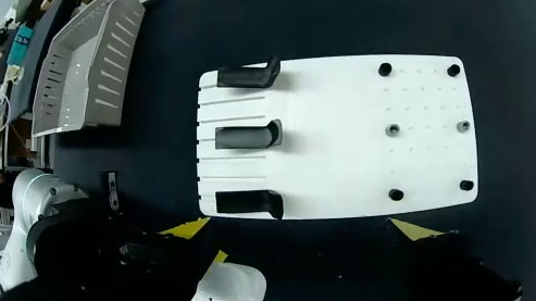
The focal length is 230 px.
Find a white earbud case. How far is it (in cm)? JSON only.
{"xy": [228, 290], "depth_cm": 9.5}
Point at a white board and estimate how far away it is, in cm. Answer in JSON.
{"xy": [384, 160], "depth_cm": 20.4}
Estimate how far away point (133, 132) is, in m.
0.259
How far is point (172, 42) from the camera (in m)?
0.265
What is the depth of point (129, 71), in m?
0.274
